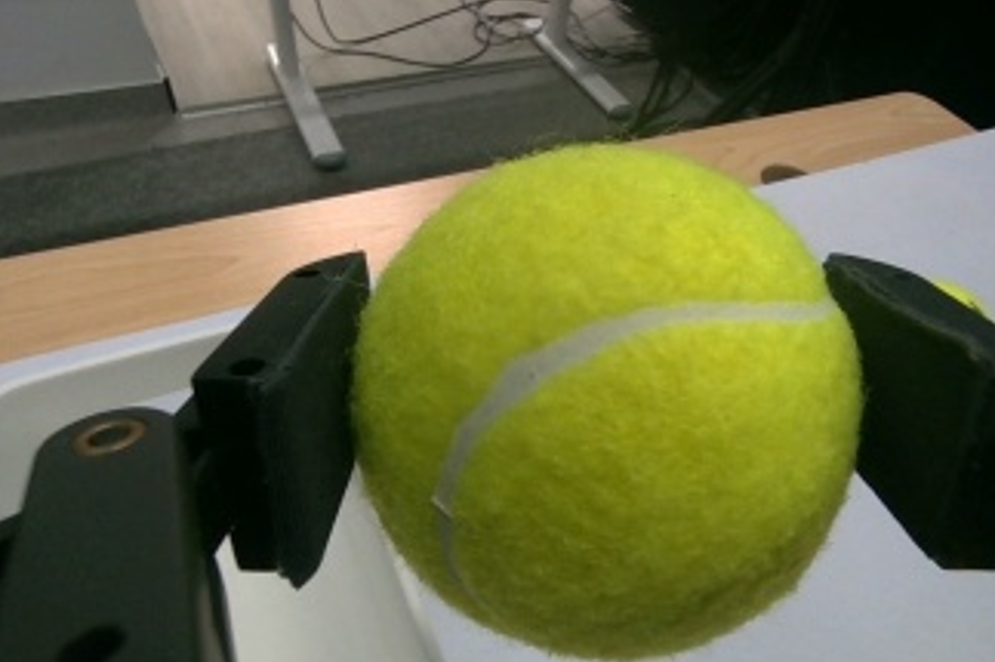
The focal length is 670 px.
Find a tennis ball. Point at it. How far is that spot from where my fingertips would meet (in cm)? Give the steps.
Where the fingertips would meet: at (580, 328), depth ≈ 10.8 cm
Tennis ball: at (608, 374), depth ≈ 7.3 cm
Forward = object depth − fingertip depth = 7.3 − 10.8 = -3.5 cm
Right of the fingertips ≈ 0.1 cm
Down from the fingertips ≈ 0.6 cm
Straight-line distance = √(forward² + right² + down²) = √((-3.5)² + 0.1² + 0.6²) = 3.6 cm
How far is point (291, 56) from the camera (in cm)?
165.1
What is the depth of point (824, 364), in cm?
8.2
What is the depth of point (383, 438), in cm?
8.7
